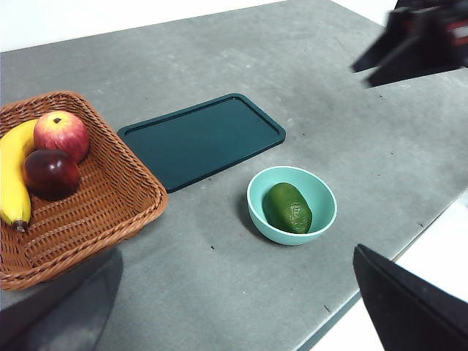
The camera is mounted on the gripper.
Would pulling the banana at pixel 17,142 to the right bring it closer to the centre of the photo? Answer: yes
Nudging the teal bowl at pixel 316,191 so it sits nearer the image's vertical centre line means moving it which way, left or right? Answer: left
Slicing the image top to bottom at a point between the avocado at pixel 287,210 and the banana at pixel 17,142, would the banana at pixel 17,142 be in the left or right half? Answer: left
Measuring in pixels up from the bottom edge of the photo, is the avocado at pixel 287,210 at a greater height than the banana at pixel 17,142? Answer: no
